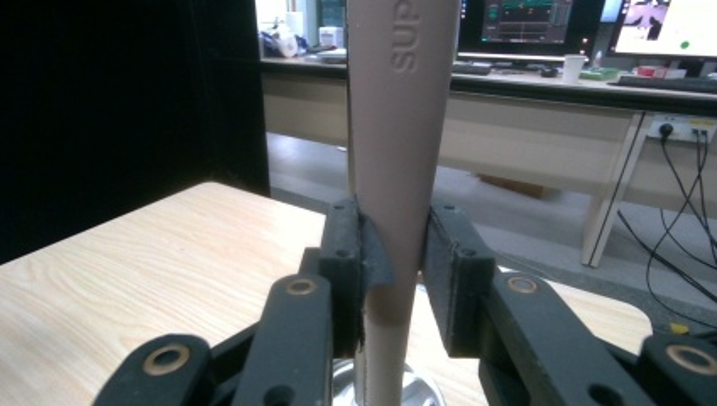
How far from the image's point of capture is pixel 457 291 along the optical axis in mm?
77

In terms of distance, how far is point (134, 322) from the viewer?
0.427m

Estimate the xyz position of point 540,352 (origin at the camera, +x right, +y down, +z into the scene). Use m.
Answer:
(0.028, 0.022, 0.055)

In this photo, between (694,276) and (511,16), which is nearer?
(694,276)

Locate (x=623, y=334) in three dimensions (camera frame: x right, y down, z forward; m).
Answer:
(0.306, 0.149, 0.418)

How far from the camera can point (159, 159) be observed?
1504 mm

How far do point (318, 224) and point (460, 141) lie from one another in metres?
1.415

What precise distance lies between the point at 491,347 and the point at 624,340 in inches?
17.75

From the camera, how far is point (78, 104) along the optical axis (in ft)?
3.920

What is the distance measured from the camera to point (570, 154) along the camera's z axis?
1.640 meters

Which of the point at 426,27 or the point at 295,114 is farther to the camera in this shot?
the point at 295,114

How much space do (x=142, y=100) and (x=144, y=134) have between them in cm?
12.8

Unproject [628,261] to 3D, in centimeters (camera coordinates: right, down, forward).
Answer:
(137.1, 28.9, 184.0)

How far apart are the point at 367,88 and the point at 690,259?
247.0 centimetres

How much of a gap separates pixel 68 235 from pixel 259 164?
846mm

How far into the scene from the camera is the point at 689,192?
4.814ft

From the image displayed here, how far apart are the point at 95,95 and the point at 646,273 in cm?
245.0

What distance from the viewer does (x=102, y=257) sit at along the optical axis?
535mm

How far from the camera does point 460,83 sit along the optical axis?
3.804 ft

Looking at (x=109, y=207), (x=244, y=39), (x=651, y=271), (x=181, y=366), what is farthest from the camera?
(x=651, y=271)

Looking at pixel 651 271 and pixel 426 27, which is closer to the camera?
pixel 426 27

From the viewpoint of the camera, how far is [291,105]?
215.7 cm

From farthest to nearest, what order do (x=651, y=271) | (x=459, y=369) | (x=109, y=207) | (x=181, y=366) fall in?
(x=651, y=271) > (x=109, y=207) > (x=459, y=369) > (x=181, y=366)
